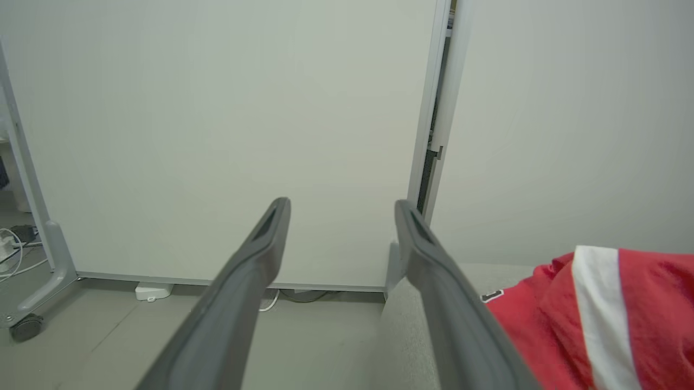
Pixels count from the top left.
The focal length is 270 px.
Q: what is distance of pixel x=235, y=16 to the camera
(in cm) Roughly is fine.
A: Roughly 52 centimeters from the viewpoint.
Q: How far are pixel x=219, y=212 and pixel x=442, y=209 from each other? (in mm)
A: Approximately 577 millimeters.
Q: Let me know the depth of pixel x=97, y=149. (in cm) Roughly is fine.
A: Pixel x=97, y=149 sits about 61 centimeters away.
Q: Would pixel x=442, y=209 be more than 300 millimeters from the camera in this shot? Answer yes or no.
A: yes
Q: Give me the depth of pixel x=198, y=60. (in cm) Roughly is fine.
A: Approximately 55 centimeters.
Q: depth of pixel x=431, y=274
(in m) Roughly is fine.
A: It's about 0.07 meters away.
